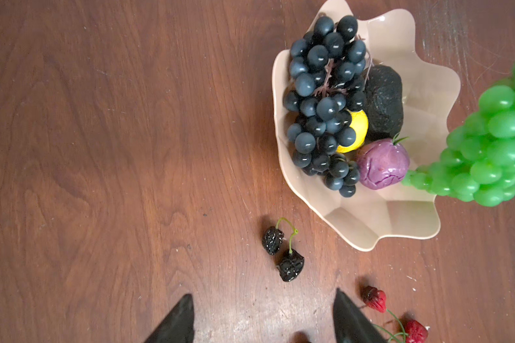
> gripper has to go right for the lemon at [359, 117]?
Yes
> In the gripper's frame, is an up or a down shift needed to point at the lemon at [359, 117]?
Up
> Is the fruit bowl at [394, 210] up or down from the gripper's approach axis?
Down
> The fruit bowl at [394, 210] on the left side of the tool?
No
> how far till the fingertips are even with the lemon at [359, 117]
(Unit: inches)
6.7 inches
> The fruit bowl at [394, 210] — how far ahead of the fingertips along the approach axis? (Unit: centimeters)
14.7 centimeters
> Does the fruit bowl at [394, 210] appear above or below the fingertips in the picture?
Above
